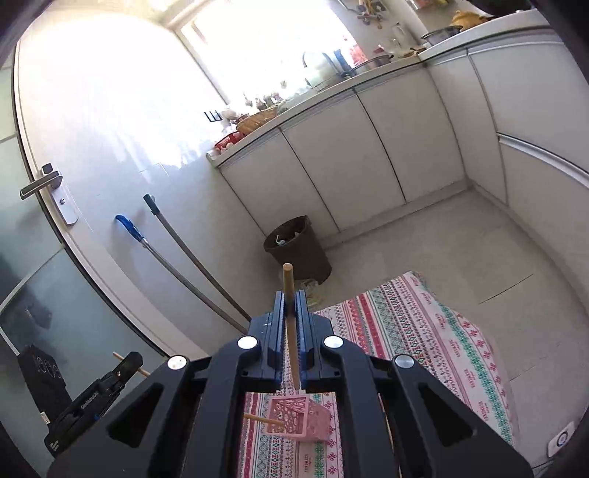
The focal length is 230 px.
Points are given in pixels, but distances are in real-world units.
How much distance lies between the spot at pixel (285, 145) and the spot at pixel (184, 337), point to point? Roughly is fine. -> Around 0.92 meters, point to point.
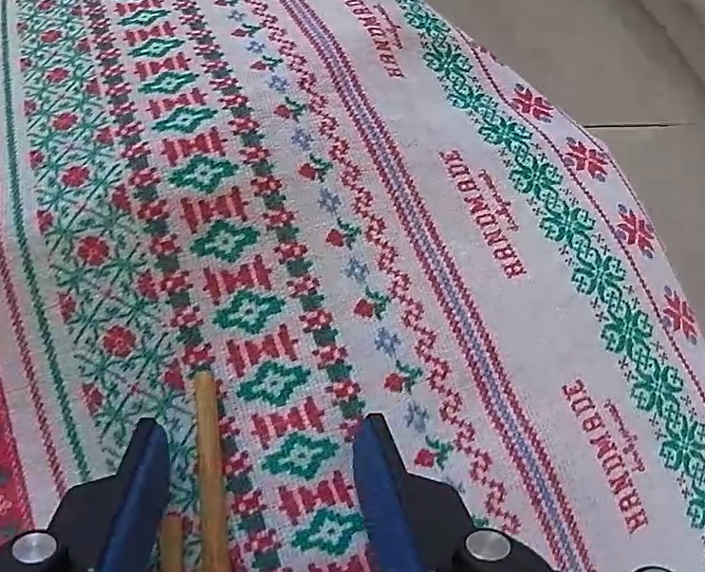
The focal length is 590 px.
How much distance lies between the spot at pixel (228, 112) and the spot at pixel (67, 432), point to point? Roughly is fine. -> Around 0.09 meters, point to point.
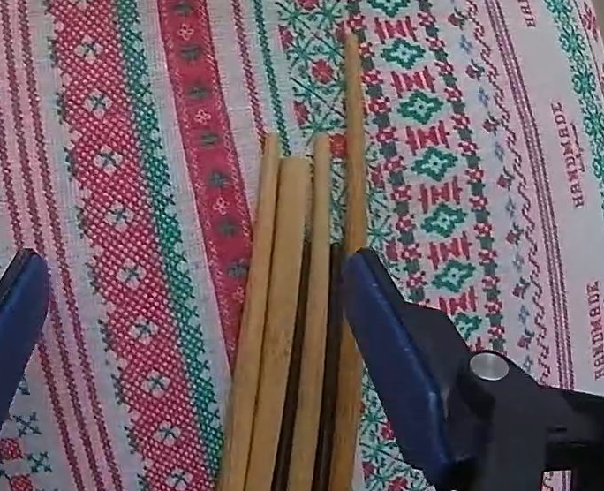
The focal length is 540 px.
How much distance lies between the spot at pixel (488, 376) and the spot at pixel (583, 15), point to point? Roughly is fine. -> Around 0.20 meters, point to point.
